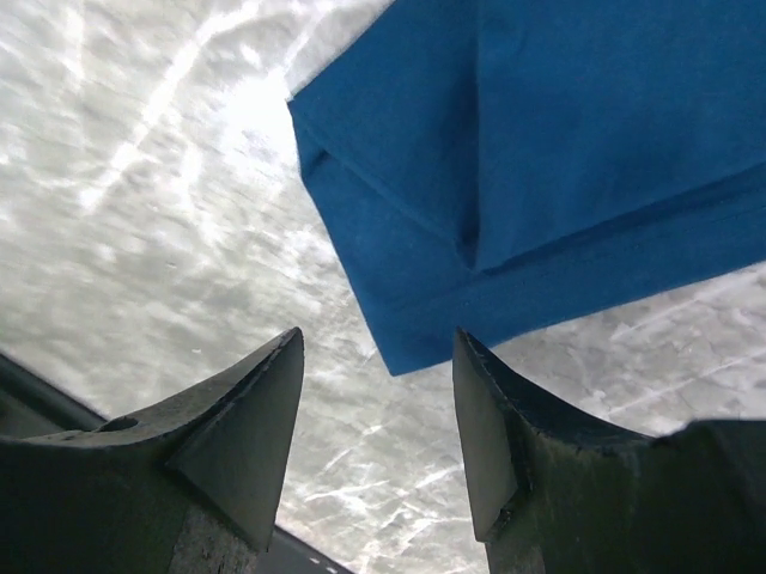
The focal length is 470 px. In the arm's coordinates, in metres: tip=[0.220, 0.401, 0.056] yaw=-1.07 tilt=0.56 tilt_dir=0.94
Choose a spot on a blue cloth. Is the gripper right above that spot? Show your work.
Blue cloth: at (522, 166)
Spot straight below the gripper: (404, 299)
Gap right in the picture ≈ 0.040 m
Gap up in the picture ≈ 0.052 m
Picture right, in the arm's axes = (cos(yaw), sin(yaw)) = (cos(-1.07), sin(-1.07)) = (0.480, -0.877)
Picture up, in the arm's axes = (-sin(yaw), cos(yaw)) = (0.877, 0.480)
Move = gap right * picture right + gap up * picture up = 0.040 * (0.480, -0.877) + 0.052 * (0.877, 0.480) = (0.065, -0.010) m
New position = tip + move = (0.220, 0.401) + (0.065, -0.010) = (0.285, 0.391) m
Distance to move = sqrt(0.065^2 + (-0.010)^2) = 0.066 m
Lined up (within 0.02 m)? 0.066 >= 0.02, so no
